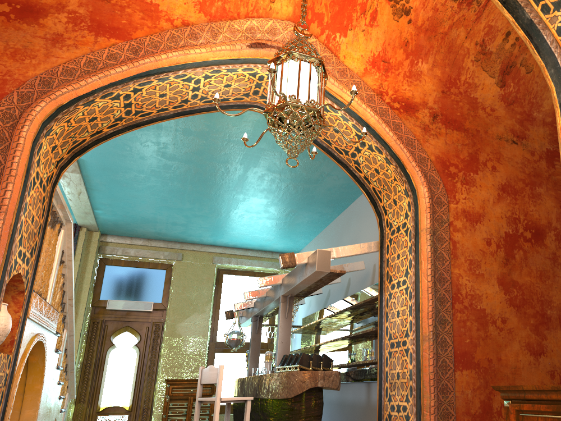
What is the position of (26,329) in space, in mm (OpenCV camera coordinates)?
(-2315, 1146, 5137)

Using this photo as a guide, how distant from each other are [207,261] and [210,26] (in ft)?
26.0

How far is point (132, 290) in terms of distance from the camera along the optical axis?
470 inches

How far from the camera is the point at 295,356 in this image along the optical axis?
5.83m

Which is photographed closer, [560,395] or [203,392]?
[560,395]

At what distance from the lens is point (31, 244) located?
15.9ft

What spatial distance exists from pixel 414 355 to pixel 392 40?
138 inches

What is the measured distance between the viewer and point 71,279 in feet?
23.8

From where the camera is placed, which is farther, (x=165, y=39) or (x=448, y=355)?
(x=165, y=39)

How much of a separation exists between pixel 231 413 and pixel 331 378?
6643mm

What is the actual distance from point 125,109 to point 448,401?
4.43 meters

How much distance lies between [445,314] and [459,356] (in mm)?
471

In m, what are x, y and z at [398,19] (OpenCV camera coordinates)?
(1.28, -2.14, 5.36)

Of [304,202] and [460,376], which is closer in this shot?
[460,376]

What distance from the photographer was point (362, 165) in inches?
236

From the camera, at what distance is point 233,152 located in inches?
300

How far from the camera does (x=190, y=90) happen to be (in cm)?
557

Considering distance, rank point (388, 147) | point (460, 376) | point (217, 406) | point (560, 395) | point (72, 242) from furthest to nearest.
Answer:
1. point (72, 242)
2. point (217, 406)
3. point (388, 147)
4. point (460, 376)
5. point (560, 395)

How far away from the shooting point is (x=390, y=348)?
209 inches

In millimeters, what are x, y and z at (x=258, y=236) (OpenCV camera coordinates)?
(-476, 601, 11490)

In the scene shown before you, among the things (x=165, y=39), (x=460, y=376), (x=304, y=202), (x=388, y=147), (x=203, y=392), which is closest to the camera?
(x=460, y=376)

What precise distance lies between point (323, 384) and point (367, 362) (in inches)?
43.7

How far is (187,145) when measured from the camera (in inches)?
296
